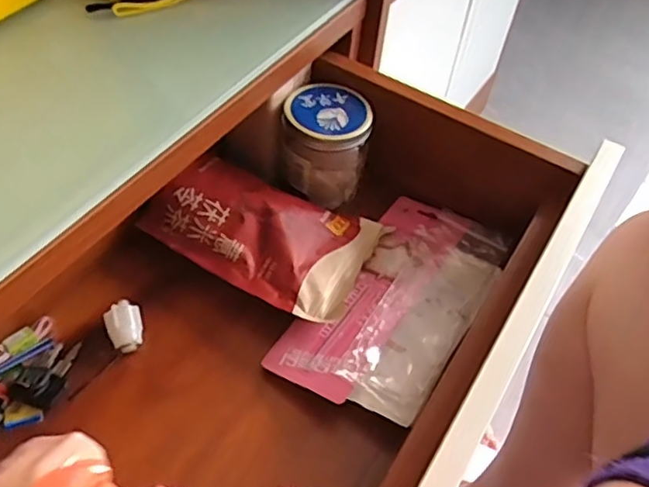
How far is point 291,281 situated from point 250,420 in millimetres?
116

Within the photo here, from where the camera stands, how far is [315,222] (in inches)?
22.25

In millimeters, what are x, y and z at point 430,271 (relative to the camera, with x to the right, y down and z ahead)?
(95, 25, 558)

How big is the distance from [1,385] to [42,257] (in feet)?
0.510

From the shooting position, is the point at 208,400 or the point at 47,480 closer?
the point at 47,480

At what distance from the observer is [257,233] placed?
538 millimetres

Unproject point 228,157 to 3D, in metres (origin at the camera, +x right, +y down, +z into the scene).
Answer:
(-0.094, -0.085, 0.609)

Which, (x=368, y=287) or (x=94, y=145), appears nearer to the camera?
(x=368, y=287)

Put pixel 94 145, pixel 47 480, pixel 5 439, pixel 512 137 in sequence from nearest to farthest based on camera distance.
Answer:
pixel 47 480
pixel 5 439
pixel 512 137
pixel 94 145

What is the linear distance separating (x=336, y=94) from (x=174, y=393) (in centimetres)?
30.6

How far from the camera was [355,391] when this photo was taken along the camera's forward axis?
0.472 m

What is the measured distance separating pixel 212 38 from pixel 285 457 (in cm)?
41.3

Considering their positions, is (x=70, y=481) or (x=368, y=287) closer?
(x=70, y=481)

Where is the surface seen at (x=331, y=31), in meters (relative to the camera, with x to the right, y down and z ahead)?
(0.006, -0.197, 0.579)

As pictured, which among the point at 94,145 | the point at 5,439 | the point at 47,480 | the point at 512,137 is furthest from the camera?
the point at 94,145

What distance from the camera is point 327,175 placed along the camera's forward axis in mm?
587

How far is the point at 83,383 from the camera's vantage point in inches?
19.19

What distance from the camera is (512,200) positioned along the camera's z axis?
22.74 inches

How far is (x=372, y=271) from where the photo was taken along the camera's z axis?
1.837 ft

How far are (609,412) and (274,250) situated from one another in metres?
0.322

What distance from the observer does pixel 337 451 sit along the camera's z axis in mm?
490

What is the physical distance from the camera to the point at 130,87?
67.2cm

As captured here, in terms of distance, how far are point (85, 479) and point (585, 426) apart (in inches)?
17.80
